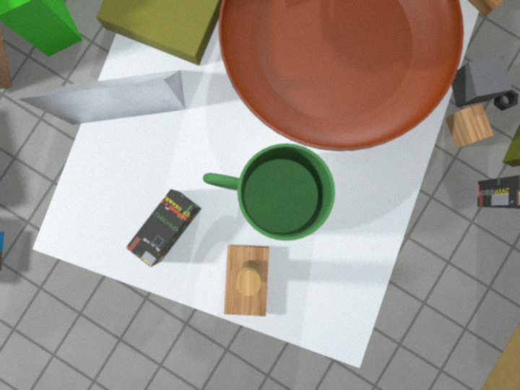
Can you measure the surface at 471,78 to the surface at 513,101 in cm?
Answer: 6.8
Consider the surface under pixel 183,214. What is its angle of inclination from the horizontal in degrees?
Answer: 1
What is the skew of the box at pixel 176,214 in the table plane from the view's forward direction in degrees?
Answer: 37
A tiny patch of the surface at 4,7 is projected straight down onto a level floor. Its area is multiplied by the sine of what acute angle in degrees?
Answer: 89
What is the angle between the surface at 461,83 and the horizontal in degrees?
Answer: 90
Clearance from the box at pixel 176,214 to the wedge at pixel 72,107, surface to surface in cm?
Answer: 8.7
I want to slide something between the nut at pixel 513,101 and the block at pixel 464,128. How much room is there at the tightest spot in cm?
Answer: 3.2
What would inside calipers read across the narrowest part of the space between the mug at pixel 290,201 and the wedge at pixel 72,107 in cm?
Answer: 8.1
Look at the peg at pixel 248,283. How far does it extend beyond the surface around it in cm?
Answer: 6.5
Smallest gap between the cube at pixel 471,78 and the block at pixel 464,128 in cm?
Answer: 0.6
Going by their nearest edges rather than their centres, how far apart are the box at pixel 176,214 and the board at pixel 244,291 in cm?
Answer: 4.6
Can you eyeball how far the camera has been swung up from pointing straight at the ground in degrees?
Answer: 3
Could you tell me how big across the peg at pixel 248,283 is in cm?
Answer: 2.2
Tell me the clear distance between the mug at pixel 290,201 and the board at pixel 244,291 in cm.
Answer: 1.4
